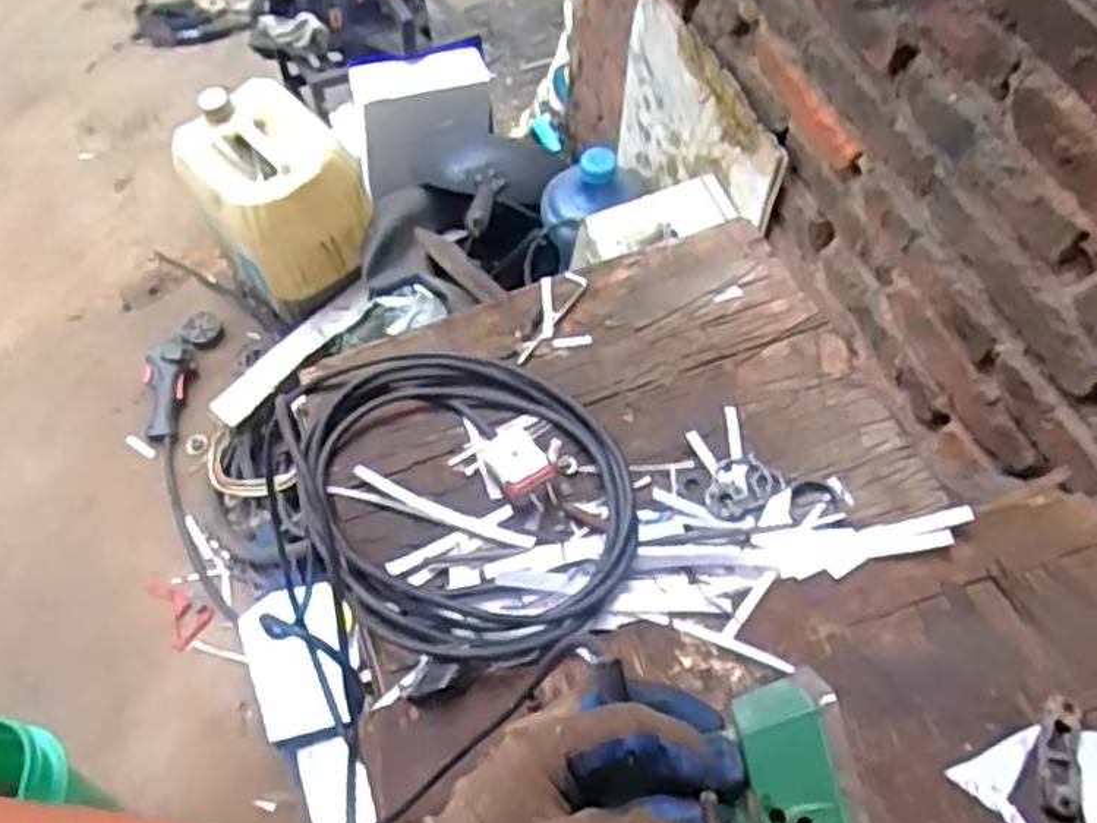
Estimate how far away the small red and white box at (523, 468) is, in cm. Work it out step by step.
Opposite edges: (497, 430), (540, 491)
Physical span ≈ 4.9 cm
Apparent span = sqrt((540 - 497)^2 + (491 - 430)^2) = 75 px
Focal length ≈ 930 px
Distance from the camera = focal length * physical span / apparent span = 930 * 4.9 / 75 = 60.8 cm
